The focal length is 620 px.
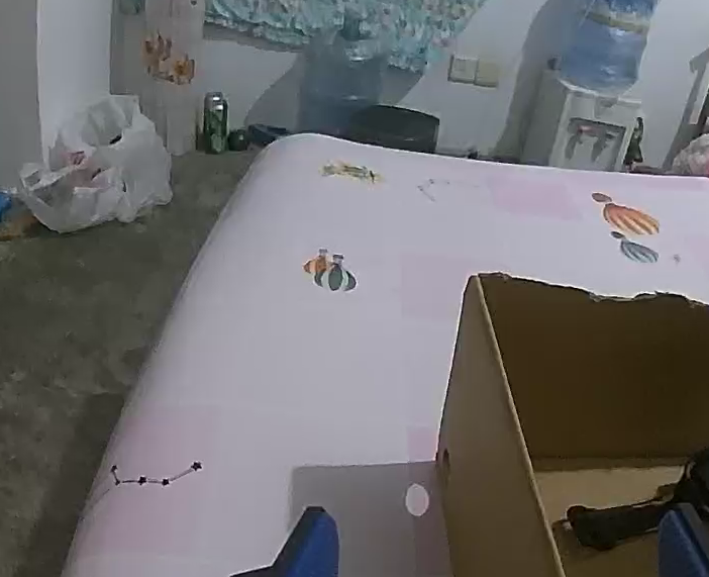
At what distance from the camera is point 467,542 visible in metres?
0.227

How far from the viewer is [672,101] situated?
191.8 cm

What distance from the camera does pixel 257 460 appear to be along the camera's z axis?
30.4cm

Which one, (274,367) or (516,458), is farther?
(274,367)

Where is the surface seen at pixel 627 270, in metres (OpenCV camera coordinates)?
(0.240, -0.020, 0.512)

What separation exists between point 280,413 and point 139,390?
0.296 feet

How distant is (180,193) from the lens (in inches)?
65.07

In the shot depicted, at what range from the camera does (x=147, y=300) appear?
48.76 inches

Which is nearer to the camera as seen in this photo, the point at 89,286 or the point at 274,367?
the point at 274,367

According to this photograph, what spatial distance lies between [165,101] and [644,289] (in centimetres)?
163.2

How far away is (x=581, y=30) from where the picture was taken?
1.689 meters

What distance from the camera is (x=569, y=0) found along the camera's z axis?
1.774 metres

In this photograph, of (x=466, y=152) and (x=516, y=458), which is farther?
(x=466, y=152)

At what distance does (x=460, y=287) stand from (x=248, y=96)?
1683 millimetres

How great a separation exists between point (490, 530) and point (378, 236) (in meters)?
0.342

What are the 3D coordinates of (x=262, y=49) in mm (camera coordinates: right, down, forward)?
(-322, -761, 1879)

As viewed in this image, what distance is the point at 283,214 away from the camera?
52.9cm
